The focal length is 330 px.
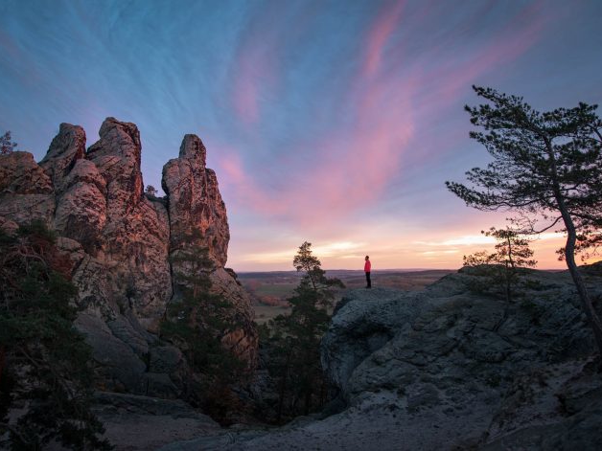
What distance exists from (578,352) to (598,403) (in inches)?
353

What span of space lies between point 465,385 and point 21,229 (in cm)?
1964

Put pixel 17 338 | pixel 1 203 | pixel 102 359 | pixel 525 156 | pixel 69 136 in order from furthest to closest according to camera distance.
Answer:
pixel 69 136
pixel 1 203
pixel 102 359
pixel 525 156
pixel 17 338

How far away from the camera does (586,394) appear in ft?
30.8

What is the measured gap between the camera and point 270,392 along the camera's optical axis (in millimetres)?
37396

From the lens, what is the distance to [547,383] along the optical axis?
1115cm

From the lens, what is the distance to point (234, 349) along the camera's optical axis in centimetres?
3801

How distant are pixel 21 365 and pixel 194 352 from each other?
18529 mm

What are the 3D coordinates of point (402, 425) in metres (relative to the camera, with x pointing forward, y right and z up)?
(13.93, 4.21, -8.41)

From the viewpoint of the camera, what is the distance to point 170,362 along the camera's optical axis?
3136cm

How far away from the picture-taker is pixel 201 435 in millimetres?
19635

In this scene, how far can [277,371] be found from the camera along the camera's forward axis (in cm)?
3485

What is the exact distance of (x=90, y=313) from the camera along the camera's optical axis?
31723 mm

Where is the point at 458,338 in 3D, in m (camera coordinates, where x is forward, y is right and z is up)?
(17.95, 8.41, -6.07)

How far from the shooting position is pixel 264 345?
4819 cm

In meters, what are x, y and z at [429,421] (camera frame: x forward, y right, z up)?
(13.91, 5.35, -8.21)

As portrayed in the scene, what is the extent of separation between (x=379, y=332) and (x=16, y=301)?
1835 cm

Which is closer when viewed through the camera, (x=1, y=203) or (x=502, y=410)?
(x=502, y=410)

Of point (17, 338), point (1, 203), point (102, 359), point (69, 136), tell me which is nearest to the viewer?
point (17, 338)

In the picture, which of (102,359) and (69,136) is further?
(69,136)

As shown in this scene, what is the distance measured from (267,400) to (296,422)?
2066 centimetres

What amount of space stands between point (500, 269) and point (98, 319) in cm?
3445

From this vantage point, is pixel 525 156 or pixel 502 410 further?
pixel 525 156
